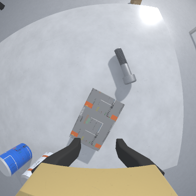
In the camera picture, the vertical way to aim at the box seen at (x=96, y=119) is up.
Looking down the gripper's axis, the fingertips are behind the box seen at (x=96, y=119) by 89 mm.
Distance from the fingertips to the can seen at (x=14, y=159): 259 mm.
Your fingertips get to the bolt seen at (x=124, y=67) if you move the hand 61 mm to the right, 134 mm up and 105 mm forward.
